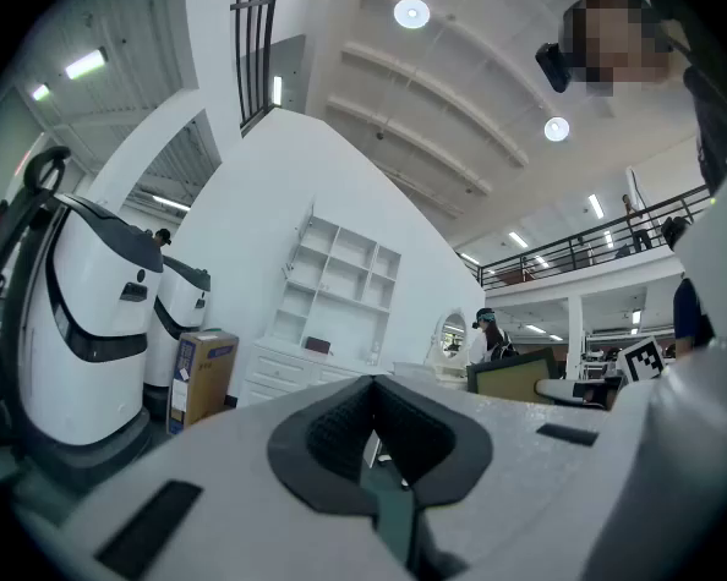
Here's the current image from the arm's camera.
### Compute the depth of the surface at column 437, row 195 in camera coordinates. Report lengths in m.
Somewhere near 5.430 metres.

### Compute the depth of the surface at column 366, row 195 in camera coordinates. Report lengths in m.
Somewhere near 2.168 metres.

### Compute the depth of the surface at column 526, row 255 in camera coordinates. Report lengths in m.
Somewhere near 3.809 metres.

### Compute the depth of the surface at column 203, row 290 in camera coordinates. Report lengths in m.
Somewhere near 1.165 metres.

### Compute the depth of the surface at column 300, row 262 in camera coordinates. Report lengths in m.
Somewhere near 1.765 metres.

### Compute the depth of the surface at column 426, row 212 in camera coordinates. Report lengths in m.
Somewhere near 5.786 metres.

